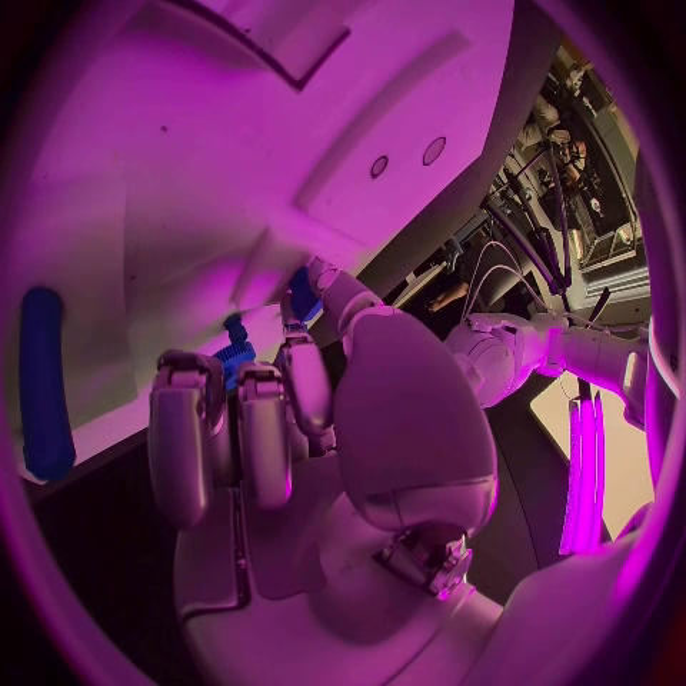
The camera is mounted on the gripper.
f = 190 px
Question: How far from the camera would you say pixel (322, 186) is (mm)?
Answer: Roughly 81 millimetres

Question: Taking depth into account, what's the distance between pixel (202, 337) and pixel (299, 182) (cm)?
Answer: Roughly 10.9 centimetres

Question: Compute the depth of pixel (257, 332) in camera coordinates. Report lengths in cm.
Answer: Roughly 18.5 centimetres

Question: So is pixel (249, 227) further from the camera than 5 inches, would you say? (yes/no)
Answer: No

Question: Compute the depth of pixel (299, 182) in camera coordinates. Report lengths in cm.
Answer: Roughly 7.8 centimetres

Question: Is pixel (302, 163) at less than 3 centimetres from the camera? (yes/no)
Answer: No

